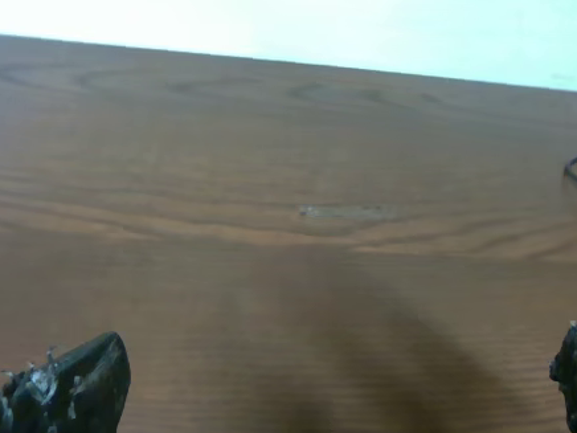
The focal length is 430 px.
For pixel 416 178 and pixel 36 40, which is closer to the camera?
pixel 416 178

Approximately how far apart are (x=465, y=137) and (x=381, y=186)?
147 millimetres

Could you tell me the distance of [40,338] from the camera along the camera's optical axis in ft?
0.871

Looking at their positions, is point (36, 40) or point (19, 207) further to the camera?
point (36, 40)

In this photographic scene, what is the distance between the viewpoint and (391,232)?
345mm

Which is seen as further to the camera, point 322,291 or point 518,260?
point 518,260

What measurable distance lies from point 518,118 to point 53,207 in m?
0.501

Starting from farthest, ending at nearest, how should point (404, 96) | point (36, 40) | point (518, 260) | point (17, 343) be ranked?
1. point (36, 40)
2. point (404, 96)
3. point (518, 260)
4. point (17, 343)

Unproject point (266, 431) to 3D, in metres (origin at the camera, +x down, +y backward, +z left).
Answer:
(0.113, -0.227, 0.011)

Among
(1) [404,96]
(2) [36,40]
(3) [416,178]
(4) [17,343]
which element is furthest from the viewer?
(2) [36,40]

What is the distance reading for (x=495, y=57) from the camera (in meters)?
0.546

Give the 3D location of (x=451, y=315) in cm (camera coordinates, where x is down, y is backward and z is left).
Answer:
(6.9, -28.6, -11.3)

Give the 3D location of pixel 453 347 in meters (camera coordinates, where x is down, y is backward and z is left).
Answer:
(0.085, -0.267, -0.106)

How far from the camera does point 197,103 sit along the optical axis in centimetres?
48.1

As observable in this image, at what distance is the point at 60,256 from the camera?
313mm

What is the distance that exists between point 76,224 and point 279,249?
6.02 inches

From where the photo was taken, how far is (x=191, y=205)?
35.8 centimetres

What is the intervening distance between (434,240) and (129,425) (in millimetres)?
246

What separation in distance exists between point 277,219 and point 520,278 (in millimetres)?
196

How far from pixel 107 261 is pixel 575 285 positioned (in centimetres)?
34.6

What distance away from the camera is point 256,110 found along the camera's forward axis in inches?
18.78

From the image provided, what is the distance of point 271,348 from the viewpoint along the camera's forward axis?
0.865ft

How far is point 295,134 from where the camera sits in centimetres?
44.8
